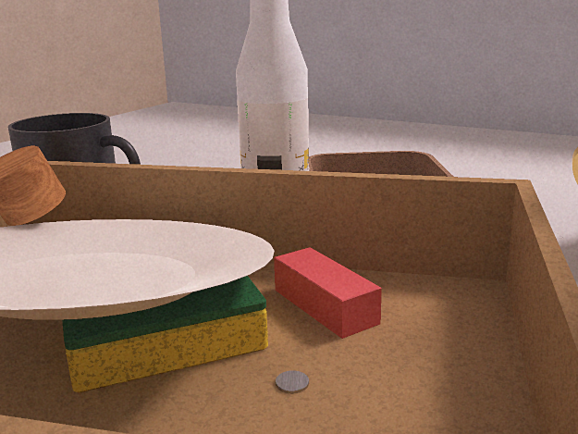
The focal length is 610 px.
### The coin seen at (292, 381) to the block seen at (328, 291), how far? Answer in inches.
2.6in.

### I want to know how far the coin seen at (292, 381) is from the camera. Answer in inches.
12.9in.

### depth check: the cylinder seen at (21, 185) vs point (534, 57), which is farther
Point (534, 57).

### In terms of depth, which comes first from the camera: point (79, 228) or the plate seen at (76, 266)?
The plate seen at (76, 266).

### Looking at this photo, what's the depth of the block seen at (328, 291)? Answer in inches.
14.6in.

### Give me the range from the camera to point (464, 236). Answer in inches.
17.0in.

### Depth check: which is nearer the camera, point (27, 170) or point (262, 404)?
Point (262, 404).

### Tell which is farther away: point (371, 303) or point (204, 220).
Point (204, 220).

